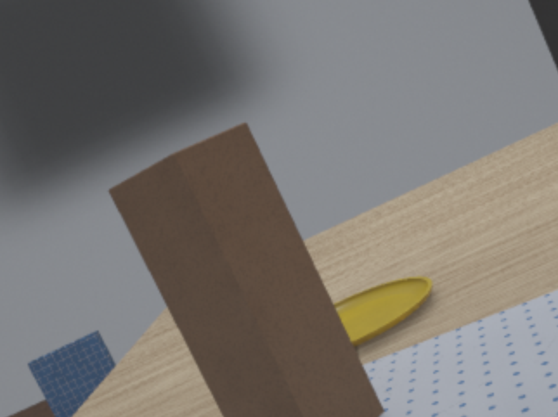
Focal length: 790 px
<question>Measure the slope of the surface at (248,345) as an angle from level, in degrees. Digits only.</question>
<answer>90</answer>
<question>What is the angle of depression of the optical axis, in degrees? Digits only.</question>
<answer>4</answer>
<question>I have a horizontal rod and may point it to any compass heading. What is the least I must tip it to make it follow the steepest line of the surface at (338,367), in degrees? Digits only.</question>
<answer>90</answer>
